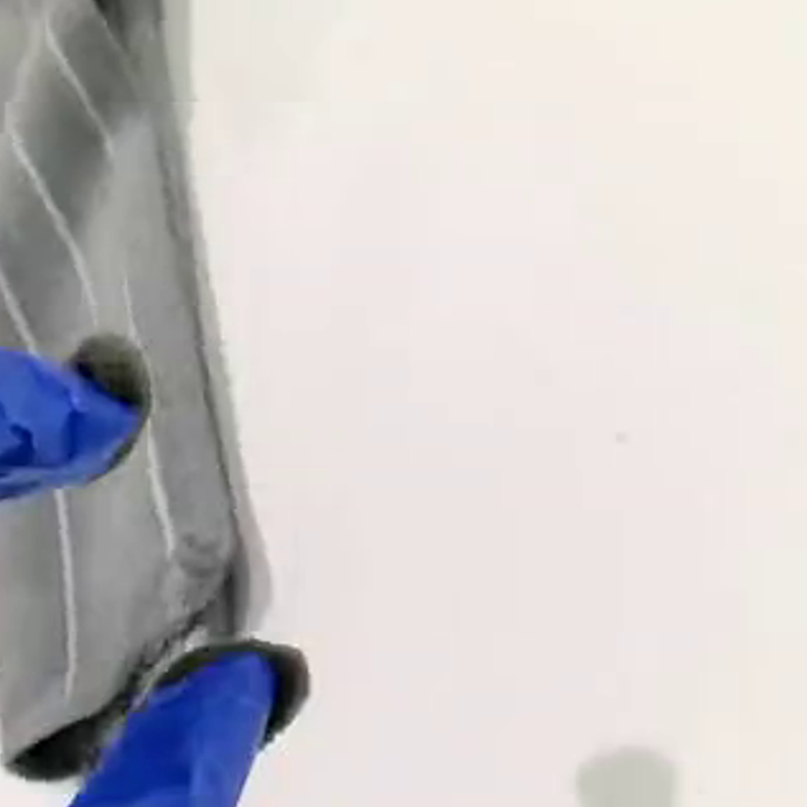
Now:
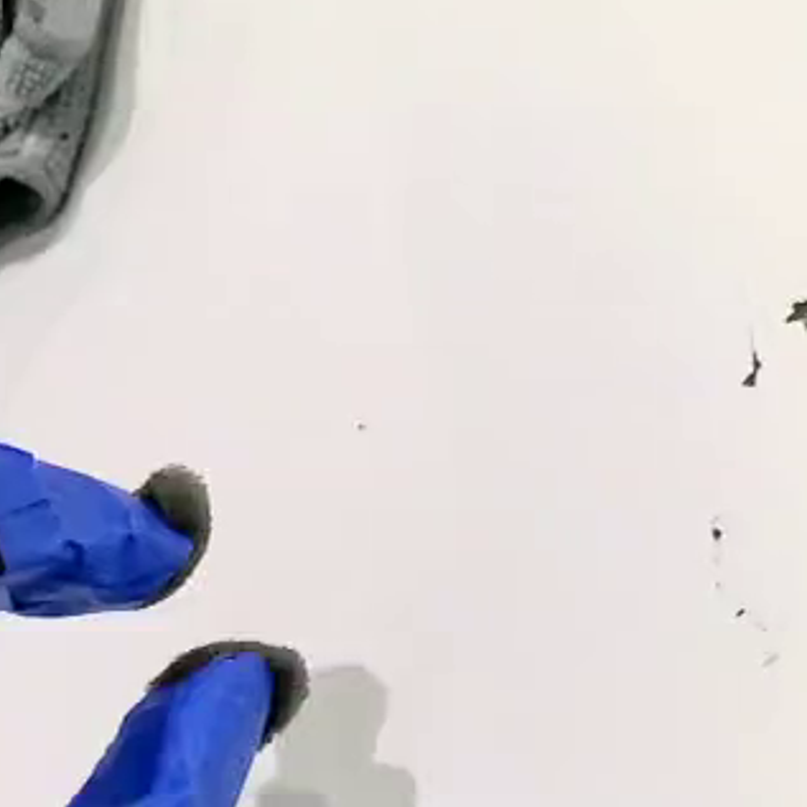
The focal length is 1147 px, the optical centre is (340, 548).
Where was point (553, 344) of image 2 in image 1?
[788, 340]
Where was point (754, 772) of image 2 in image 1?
out of view
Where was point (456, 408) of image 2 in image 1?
[716, 410]
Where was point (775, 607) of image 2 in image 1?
out of view
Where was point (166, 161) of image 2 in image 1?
[364, 271]
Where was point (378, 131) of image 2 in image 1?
[561, 204]
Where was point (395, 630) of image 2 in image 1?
[721, 596]
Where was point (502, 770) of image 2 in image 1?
out of view
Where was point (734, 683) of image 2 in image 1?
out of view
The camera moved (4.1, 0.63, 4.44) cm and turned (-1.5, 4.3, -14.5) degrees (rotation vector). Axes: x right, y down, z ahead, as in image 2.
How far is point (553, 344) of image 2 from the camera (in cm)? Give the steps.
In image 1: (788, 340)
Lens distortion: small
Without the rotation = (788, 340) rotated by (1.5, -4.3, 14.5) degrees = (734, 421)
Parallax in x = 734 - 553 = 181 px
Pixels from centre = 734 - 340 = 394 px
Depth = (focal length × move right - pixels from centre × move ahead) / parallax = (1147 × 4.1 - 394 × 4.44) / 181 = (4702.7 - 1749.36) / 181 = 2953.34 / 181 = 16.3 cm
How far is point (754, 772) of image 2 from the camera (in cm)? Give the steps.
In image 1: out of view, so can't triangulate
Depth by eye ≈ 12.7 cm
